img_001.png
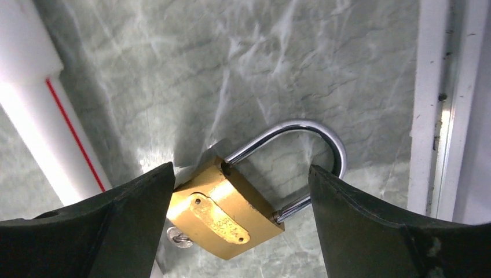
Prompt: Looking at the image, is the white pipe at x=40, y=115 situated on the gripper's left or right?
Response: left

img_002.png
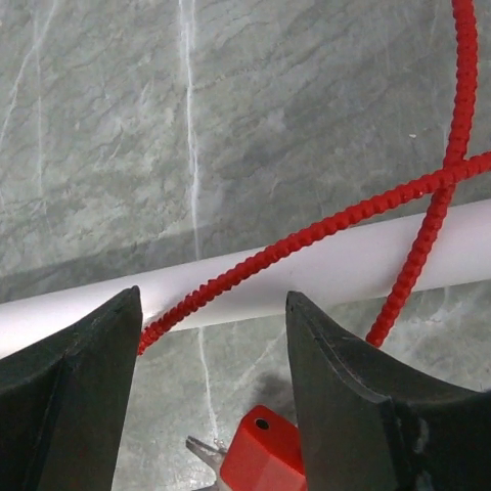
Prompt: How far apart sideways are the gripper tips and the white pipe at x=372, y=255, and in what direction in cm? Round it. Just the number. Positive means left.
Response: -5

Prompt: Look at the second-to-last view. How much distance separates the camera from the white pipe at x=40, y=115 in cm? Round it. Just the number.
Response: 12

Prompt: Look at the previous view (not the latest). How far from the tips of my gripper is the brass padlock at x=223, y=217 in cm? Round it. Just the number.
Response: 3

